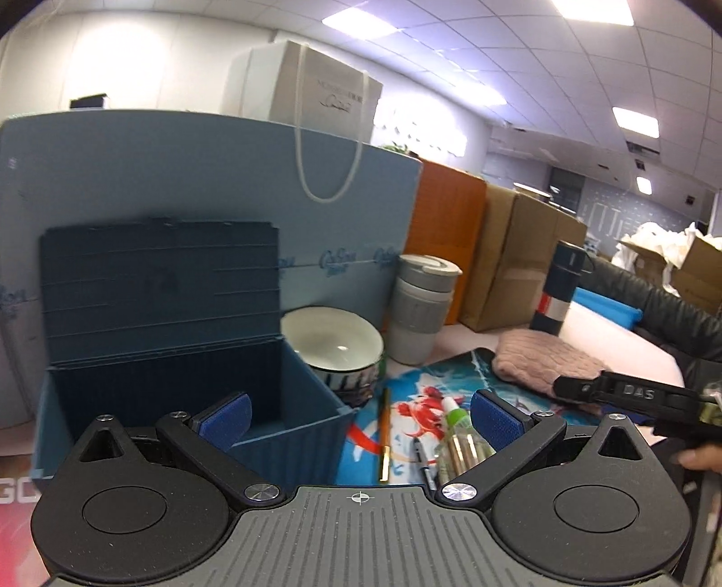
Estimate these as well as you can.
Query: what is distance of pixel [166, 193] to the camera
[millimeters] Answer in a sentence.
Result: I'd estimate 219 mm.
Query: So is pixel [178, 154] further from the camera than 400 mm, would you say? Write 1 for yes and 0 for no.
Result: 0
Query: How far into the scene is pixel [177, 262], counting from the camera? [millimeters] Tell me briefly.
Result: About 230 mm from the camera.
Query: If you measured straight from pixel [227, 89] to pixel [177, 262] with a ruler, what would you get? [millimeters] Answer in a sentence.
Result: That's roughly 223 mm.
